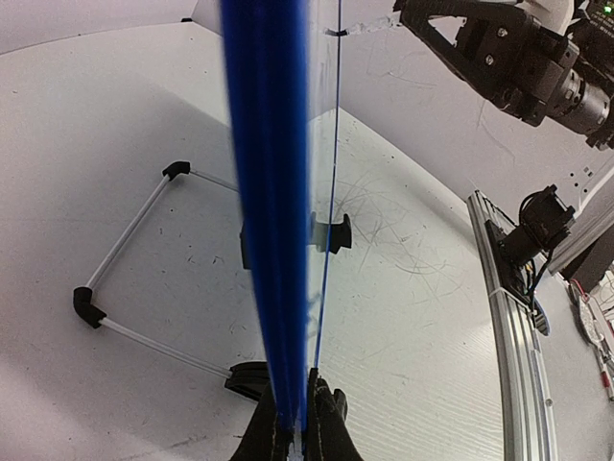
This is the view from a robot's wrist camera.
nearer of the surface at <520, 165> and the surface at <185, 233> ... surface at <185, 233>
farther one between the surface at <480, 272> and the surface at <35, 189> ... surface at <480, 272>
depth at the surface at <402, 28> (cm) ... 51.7
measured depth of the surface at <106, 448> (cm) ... 11.1
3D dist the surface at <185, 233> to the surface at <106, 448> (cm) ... 15.4
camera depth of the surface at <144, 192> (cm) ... 23.3
